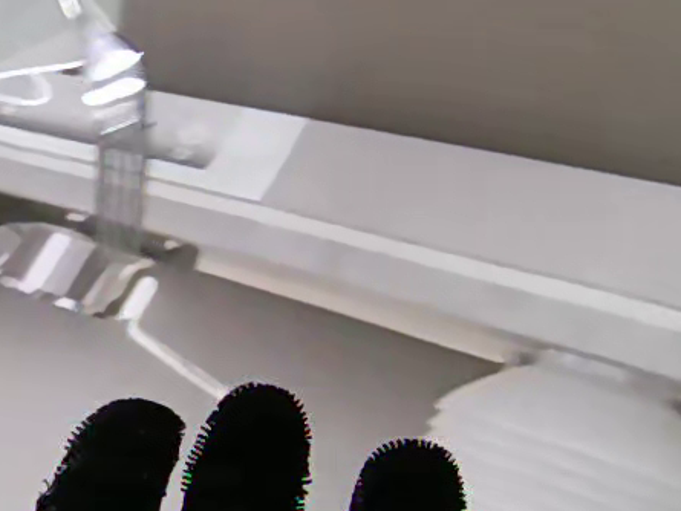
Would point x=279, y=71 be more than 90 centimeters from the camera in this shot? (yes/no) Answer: no
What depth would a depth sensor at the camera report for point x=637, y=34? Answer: Its depth is about 31.9 centimeters.
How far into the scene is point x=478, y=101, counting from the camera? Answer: Close to 39.8 centimeters.
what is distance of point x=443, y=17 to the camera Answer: Somewhere near 34.4 centimeters.
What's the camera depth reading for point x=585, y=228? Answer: The camera is 41.0 centimeters from point x=585, y=228.
